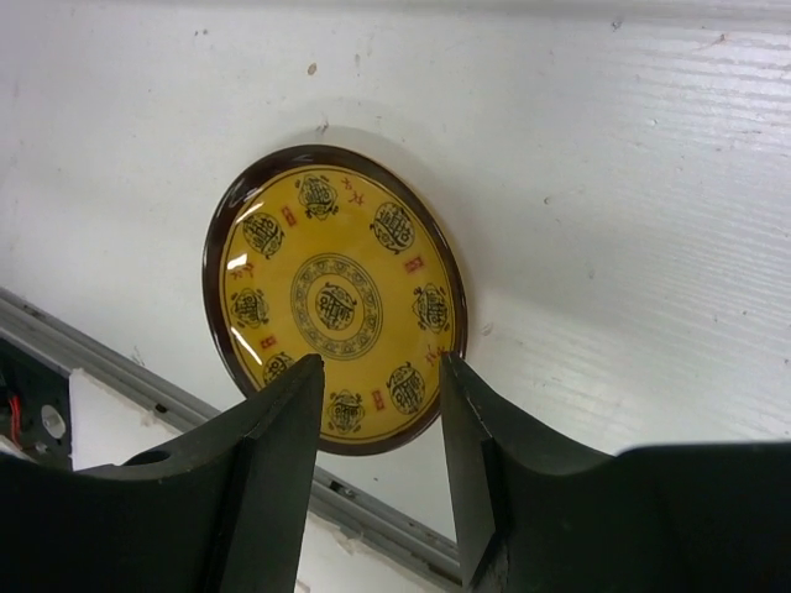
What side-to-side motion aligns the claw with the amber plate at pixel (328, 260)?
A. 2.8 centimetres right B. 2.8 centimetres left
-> B. 2.8 centimetres left
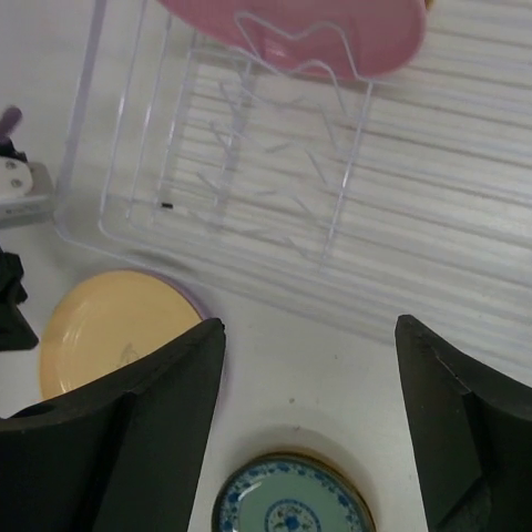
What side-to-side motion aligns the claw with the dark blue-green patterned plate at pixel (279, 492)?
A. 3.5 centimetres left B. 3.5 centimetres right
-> A. 3.5 centimetres left
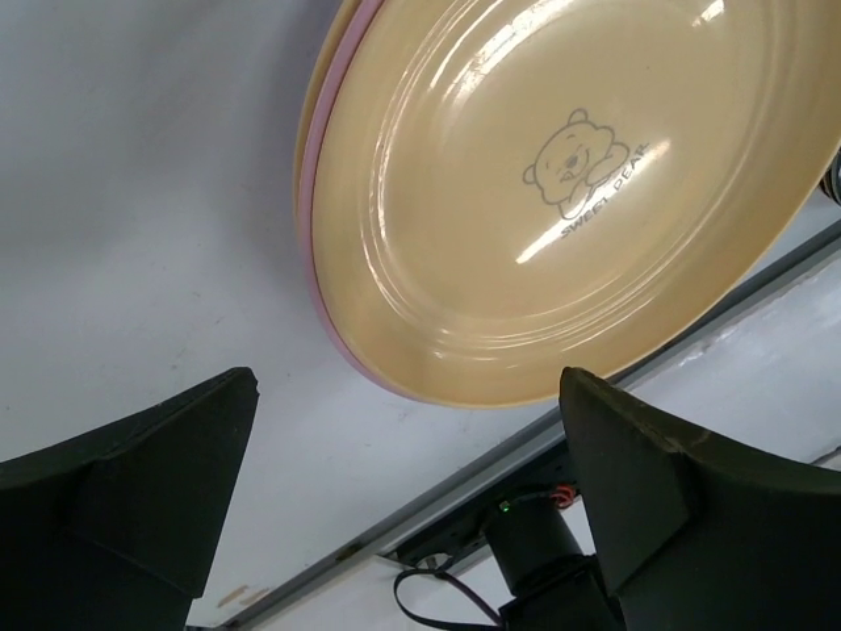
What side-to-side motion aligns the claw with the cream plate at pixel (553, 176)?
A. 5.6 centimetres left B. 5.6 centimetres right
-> B. 5.6 centimetres right
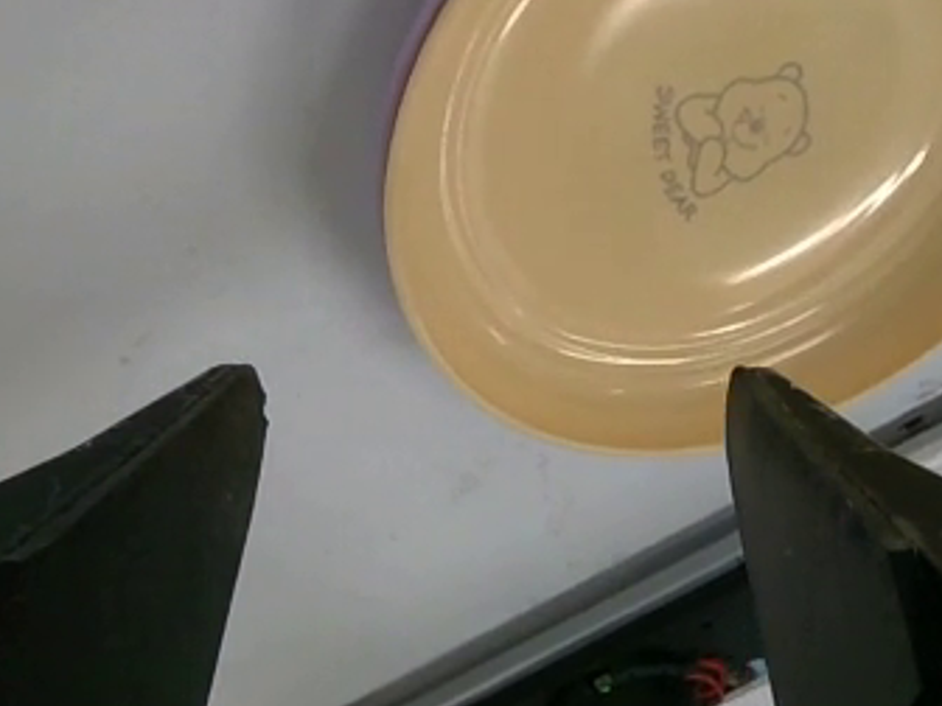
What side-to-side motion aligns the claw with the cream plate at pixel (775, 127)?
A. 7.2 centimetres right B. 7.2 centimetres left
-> A. 7.2 centimetres right
